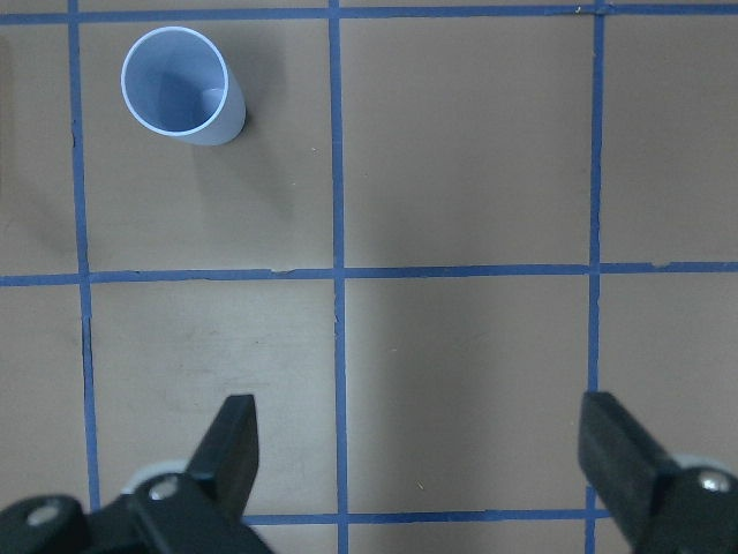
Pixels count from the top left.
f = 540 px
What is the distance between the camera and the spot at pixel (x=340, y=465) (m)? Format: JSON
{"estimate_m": 0.515}
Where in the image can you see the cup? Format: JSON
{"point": [182, 98]}
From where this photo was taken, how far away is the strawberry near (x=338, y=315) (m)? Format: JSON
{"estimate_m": null}
